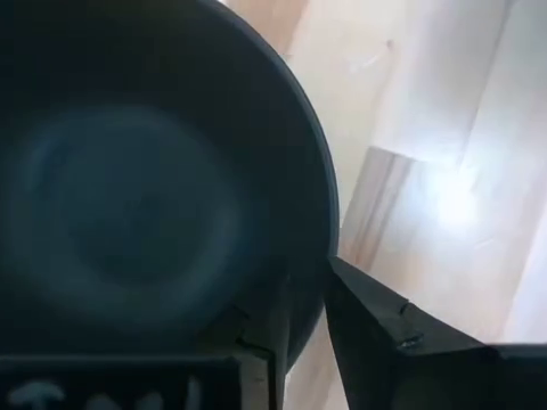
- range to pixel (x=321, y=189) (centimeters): 12
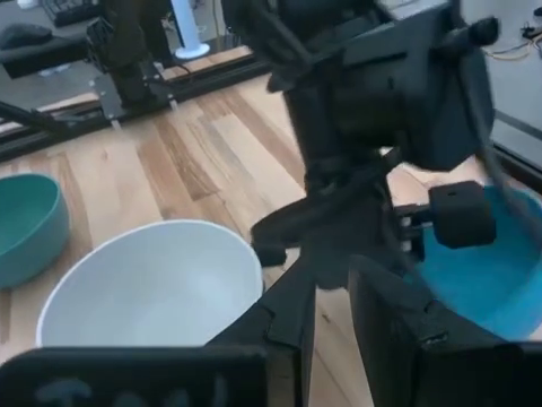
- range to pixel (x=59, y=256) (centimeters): 46
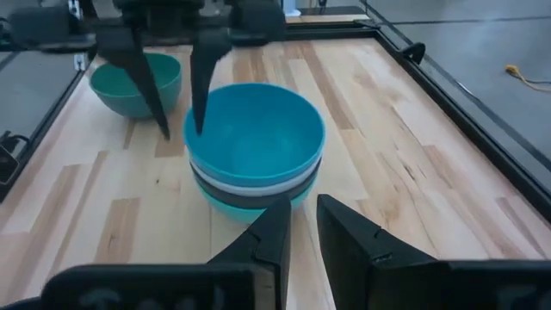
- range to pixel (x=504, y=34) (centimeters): 305
